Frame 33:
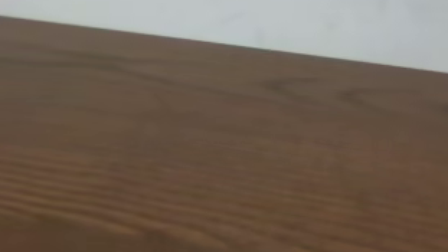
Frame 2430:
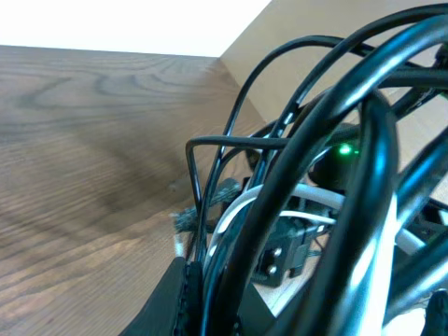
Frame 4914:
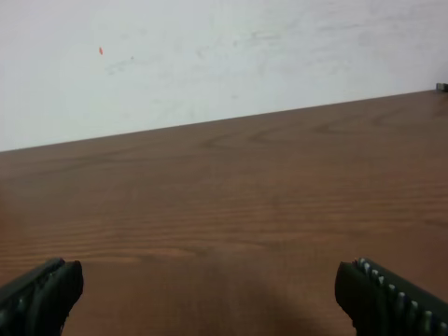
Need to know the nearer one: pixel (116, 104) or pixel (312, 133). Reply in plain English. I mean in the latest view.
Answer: The nearer one is pixel (312, 133).
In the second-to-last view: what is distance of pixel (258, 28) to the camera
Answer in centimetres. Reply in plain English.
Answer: That's 90.9 cm.
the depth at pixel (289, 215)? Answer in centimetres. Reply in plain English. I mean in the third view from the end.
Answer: 35.3 cm from the camera.
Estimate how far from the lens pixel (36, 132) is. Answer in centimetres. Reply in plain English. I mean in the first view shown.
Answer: That's 43.4 cm.
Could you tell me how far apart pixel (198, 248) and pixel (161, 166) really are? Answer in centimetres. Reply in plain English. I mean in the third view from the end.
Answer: Roughly 9.8 cm.
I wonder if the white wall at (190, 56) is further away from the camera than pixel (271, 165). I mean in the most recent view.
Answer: Yes
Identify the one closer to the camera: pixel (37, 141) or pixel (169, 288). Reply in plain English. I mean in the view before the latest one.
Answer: It looks like pixel (169, 288) is nearer.
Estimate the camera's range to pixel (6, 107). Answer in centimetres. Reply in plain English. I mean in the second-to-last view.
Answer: I'd estimate 37.8 cm.
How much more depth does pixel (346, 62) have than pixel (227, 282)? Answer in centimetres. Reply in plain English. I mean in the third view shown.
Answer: It's 28.0 cm deeper.
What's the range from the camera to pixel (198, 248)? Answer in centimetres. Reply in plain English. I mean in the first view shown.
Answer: That's 32.3 cm.
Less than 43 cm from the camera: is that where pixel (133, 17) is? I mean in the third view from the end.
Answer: No
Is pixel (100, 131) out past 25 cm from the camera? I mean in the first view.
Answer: Yes
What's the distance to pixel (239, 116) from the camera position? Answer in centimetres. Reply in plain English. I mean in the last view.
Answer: Roughly 61.8 cm from the viewpoint.
